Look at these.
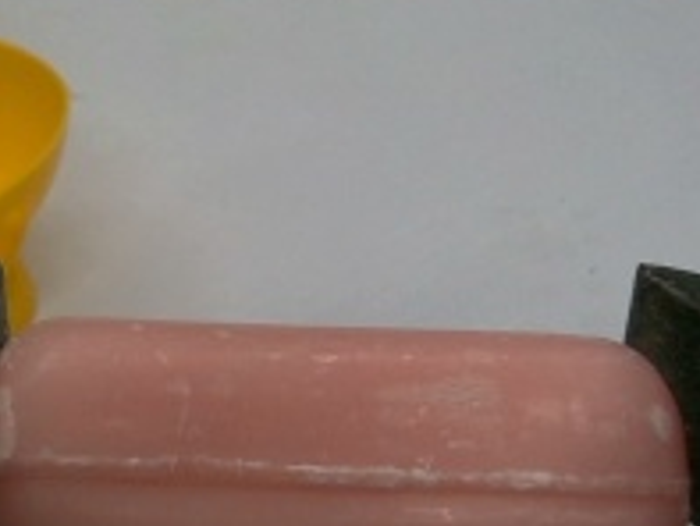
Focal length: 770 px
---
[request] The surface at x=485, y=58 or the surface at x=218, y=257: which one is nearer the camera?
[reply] surface at x=218, y=257
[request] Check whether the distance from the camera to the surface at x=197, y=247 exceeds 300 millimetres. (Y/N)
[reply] N.
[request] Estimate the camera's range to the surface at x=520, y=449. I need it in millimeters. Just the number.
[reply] 81
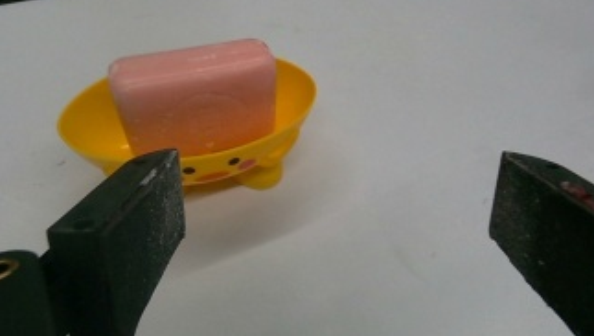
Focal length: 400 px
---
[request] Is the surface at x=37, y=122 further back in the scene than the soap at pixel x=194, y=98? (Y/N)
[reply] Y.
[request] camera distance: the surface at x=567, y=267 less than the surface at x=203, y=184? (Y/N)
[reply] Y.
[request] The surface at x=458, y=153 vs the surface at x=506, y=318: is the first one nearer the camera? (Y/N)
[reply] N.
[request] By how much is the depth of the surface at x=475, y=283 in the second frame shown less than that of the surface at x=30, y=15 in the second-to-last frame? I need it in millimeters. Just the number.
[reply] 47
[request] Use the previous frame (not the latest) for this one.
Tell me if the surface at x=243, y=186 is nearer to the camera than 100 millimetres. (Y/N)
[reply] N.
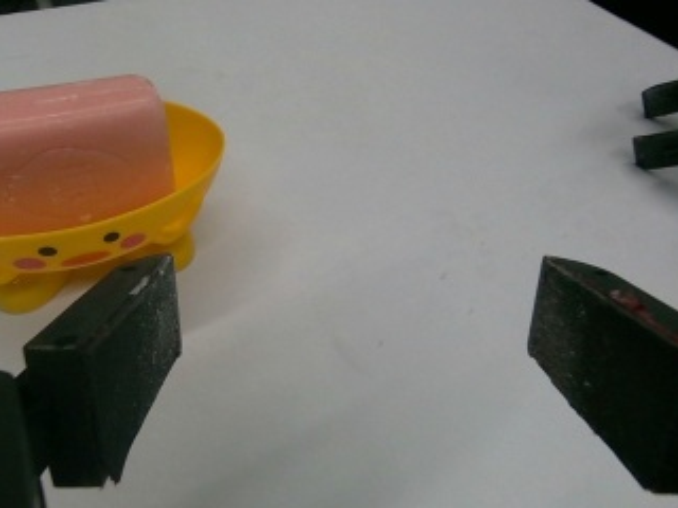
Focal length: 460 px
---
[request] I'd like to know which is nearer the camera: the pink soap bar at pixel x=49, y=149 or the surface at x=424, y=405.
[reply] pink soap bar at pixel x=49, y=149
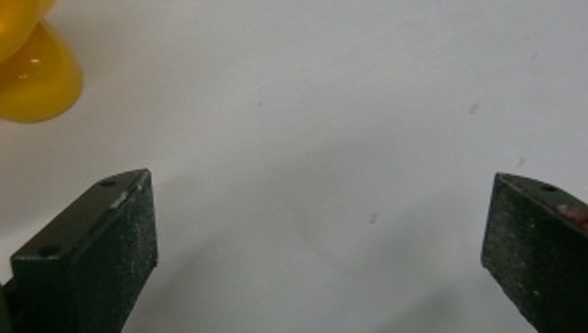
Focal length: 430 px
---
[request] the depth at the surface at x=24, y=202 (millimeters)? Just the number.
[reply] 113
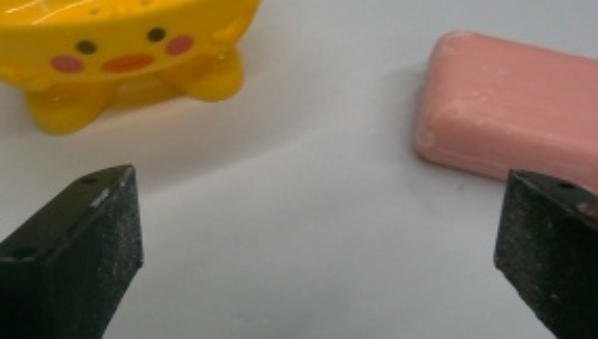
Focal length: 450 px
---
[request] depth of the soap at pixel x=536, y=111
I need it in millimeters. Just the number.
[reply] 158
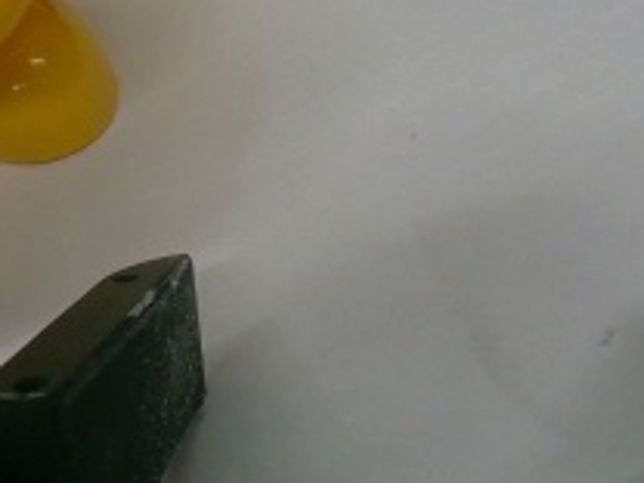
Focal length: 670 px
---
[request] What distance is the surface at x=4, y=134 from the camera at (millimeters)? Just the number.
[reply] 123
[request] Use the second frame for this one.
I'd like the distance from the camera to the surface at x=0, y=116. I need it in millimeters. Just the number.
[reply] 253
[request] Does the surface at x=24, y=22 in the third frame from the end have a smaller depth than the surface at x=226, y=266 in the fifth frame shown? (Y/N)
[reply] Y.
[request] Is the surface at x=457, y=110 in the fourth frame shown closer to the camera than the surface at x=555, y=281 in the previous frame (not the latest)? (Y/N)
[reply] N.
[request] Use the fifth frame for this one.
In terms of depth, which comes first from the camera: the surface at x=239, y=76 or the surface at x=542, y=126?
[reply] surface at x=542, y=126
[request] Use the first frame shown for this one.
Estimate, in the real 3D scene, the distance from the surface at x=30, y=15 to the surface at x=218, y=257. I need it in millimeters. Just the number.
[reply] 126
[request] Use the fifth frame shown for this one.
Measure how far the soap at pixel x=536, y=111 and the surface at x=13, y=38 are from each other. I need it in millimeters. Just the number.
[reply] 167
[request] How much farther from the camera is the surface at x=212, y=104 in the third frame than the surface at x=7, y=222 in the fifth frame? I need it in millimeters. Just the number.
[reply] 137
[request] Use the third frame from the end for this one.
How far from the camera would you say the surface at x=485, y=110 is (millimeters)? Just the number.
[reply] 141
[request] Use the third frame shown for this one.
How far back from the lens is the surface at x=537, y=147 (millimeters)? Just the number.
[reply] 324
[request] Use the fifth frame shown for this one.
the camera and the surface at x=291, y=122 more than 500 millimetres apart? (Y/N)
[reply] N.
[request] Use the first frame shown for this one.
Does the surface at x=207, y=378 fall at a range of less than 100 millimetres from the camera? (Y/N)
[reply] Y.
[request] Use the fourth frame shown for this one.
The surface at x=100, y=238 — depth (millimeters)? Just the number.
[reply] 68
